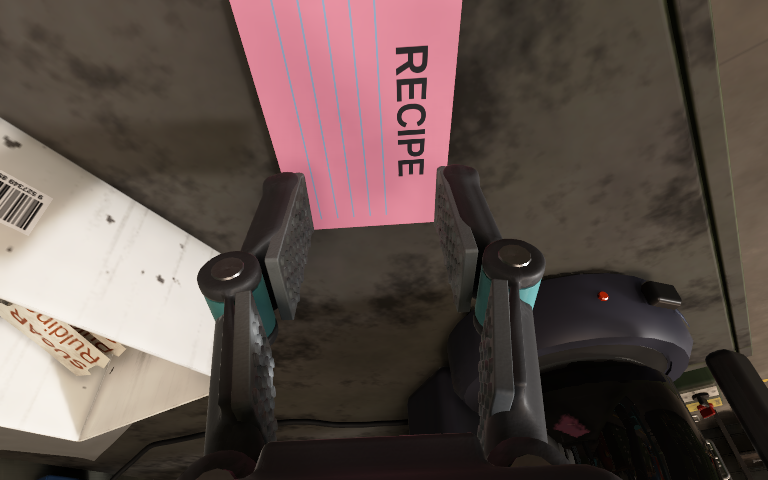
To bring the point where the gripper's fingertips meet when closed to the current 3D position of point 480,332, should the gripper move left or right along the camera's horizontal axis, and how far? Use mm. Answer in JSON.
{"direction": "right", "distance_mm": 30}

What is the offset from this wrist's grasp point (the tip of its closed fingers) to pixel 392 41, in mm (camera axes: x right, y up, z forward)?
(7, 64, 12)

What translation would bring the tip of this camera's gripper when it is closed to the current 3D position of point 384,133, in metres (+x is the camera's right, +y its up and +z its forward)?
(0.004, 0.039, 0.041)

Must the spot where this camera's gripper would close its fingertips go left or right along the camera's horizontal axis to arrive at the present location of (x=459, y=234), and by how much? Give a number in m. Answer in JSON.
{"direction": "right", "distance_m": 0.024}

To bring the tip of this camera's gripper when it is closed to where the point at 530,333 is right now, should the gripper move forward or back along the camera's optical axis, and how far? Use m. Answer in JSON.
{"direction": "back", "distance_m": 0.042}

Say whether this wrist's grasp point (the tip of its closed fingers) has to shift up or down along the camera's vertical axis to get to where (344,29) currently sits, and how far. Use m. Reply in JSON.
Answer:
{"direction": "up", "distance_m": 0.067}

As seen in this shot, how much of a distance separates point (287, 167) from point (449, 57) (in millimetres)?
84

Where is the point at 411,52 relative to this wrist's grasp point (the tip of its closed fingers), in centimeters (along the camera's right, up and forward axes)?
(1.4, 6.2, 1.5)

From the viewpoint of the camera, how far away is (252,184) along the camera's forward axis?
198 mm

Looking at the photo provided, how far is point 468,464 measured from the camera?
5.7 centimetres

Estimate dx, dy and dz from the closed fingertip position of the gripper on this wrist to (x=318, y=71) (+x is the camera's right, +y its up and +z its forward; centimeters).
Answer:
(-2.1, 5.7, 1.9)

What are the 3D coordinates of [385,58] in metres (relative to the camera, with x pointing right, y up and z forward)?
(0.001, 0.066, 0.152)

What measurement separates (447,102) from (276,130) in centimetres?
7.1

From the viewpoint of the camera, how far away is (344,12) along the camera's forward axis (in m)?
0.140

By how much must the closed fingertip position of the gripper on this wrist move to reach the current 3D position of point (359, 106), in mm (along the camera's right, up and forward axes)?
(-6, 48, 31)

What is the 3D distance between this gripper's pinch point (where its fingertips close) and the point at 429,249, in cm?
11.1

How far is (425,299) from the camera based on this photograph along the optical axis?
11.16 inches

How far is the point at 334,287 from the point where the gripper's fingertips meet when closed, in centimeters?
13.9

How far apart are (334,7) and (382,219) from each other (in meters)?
0.104

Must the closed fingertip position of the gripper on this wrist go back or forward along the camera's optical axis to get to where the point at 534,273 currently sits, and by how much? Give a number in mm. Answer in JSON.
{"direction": "back", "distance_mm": 39}
